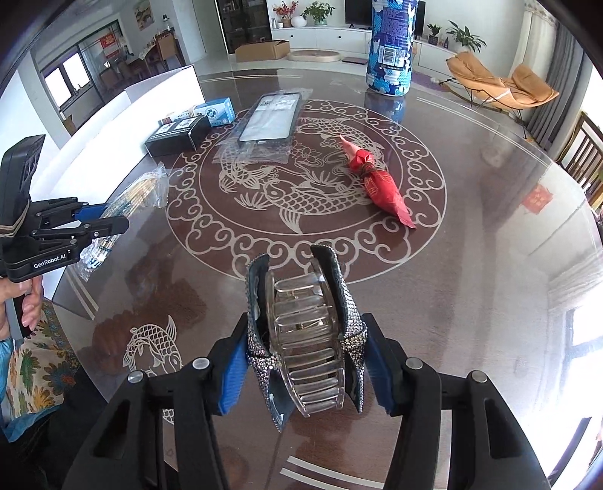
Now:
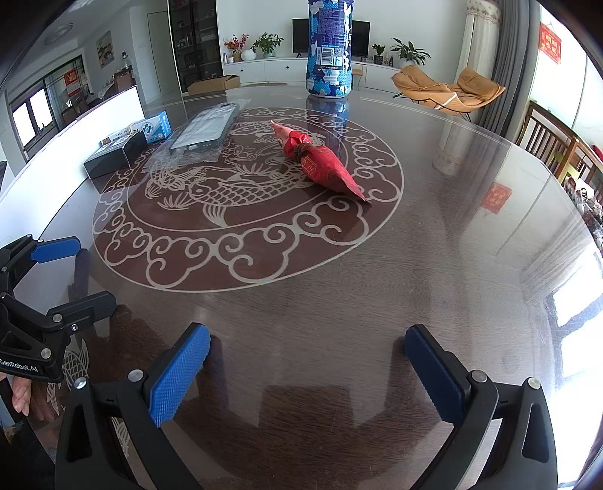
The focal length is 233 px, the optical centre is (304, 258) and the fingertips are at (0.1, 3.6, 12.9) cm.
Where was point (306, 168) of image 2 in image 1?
[369, 190]
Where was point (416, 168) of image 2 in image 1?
[458, 192]
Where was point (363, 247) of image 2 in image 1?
[404, 266]
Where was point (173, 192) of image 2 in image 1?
[248, 190]
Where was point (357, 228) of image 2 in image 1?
[402, 250]
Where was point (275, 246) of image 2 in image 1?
[340, 257]
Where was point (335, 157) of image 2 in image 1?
[394, 186]
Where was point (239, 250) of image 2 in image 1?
[312, 256]
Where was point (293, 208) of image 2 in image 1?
[355, 224]
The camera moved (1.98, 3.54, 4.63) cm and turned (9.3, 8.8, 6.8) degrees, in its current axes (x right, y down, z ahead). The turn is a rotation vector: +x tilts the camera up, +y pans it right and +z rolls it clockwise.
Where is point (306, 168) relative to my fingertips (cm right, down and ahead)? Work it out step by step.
Same point in image 1: (369, 190)
Lens distortion: small
Without the rotation = (369, 190) rotated by (-9.3, -8.8, -6.8) degrees = (324, 226)
Shift in y = 226 - 168 = 58 px
Pixels from centre = 226 - 258 = -32 px
Depth = (focal length * move down - pixels from centre * move ahead) / shift = (233 * 3.54 - (-32) * 4.63) / 58 = (824.82 - (-148.16)) / 58 = 972.98 / 58 = 16.8 cm
Right of the camera: about 0.2 cm
Down from the camera: about -6.8 cm
From the fingertips = (right, down, depth) - fingertips = (0.2, -6.8, 16.8) - (0.1, 3.6, 12.9) = (0.1, -10.4, 3.9) cm
Would the fingertips close on that exact spot? no
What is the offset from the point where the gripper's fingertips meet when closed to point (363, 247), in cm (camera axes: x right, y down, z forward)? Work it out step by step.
Same point in image 1: (404, 266)
Lens distortion: small
Without the rotation = (404, 266) rotated by (-9.3, -8.8, -6.8) degrees = (367, 293)
Shift in y = 293 - 247 = 46 px
Pixels from centre = 293 - 258 = 35 px
Depth = (focal length * move down - pixels from centre * move ahead) / shift = (233 * 3.54 - 35 * 4.63) / 46 = (824.82 - 162.05) / 46 = 662.77 / 46 = 14.4 cm
Right of the camera = (x - centre x) * depth / focal length = (363 - 304) * 14.4 / 233 = 3.6 cm
Down from the camera = (y - centre y) * depth / focal length = (247 - 258) * 14.4 / 233 = -0.7 cm
From the fingertips = (right, down, depth) - fingertips = (3.6, -0.7, 14.4) - (0.1, 3.6, 12.9) = (3.5, -4.3, 1.5) cm
Would the fingertips close on that exact spot? no
